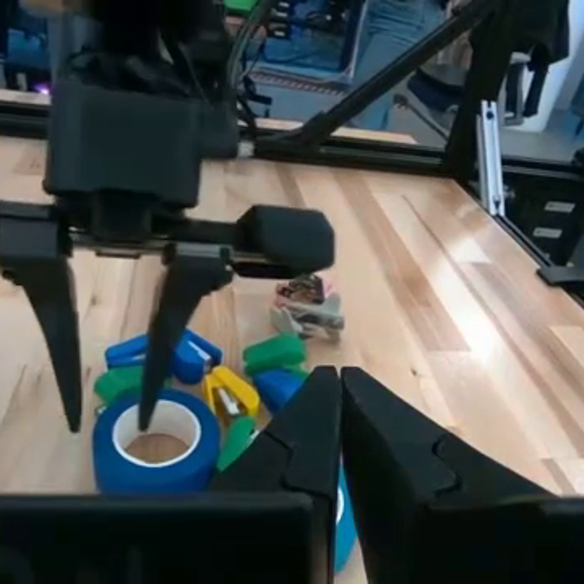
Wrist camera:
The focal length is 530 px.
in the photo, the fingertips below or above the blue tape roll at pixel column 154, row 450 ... above
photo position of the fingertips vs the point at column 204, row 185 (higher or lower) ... lower
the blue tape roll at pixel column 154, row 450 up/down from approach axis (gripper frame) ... down: 0.116 metres
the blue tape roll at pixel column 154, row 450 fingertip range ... 0.197 metres
